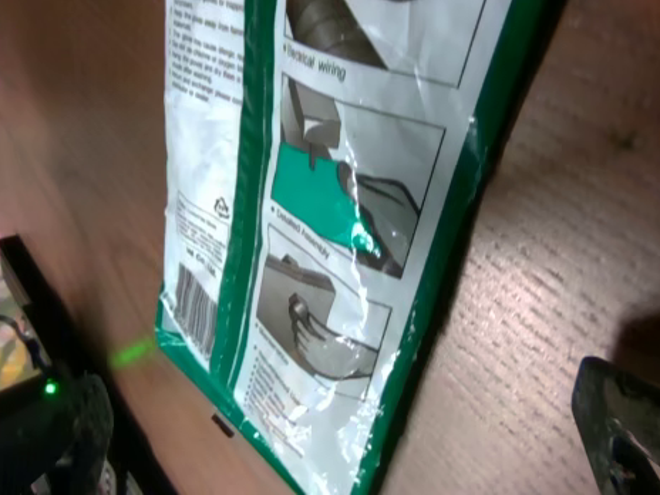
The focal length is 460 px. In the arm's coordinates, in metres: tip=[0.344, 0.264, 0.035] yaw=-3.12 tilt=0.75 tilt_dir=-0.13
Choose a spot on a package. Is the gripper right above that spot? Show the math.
Package: at (344, 84)
Going straight down, the gripper lands at: (434, 332)
Error right in the image ≈ -0.022 m
Error up in the image ≈ 0.062 m
Image right, in the arm's axes = (cos(yaw), sin(yaw)) = (cos(-3.12), sin(-3.12)) = (-1.000, -0.022)
Image up, in the arm's axes = (-sin(yaw), cos(yaw)) = (0.022, -1.000)
Move = error right * image right + error up * image up = -0.022 * (-1.000, -0.022) + 0.062 * (0.022, -1.000) = (0.023, -0.062) m
Target = tip + move = (0.344, 0.264) + (0.023, -0.062) = (0.367, 0.202) m
Distance to move = sqrt(0.023^2 + (-0.062)^2) = 0.066 m
Lined up (within 0.02 m)? 0.066 >= 0.02, so no
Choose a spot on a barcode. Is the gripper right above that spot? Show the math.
Barcode: at (197, 309)
Going straight down, the gripper lands at: (434, 332)
Error right in the image ≈ -0.110 m
Error up in the image ≈ -0.030 m, ignoring height (the point only appears above the landing spot because of the viewpoint)
Image right, in the arm's axes = (cos(yaw), sin(yaw)) = (cos(-3.12), sin(-3.12)) = (-1.000, -0.022)
Image up, in the arm's axes = (-sin(yaw), cos(yaw)) = (0.022, -1.000)
Move = error right * image right + error up * image up = -0.110 * (-1.000, -0.022) + (-0.030) * (0.022, -1.000) = (0.109, 0.032) m
Target = tip + move = (0.344, 0.264) + (0.109, 0.032) = (0.453, 0.296) m
Distance to move = sqrt(0.109^2 + 0.032^2) = 0.114 m
Lined up (within 0.02 m)? 0.114 >= 0.02, so no
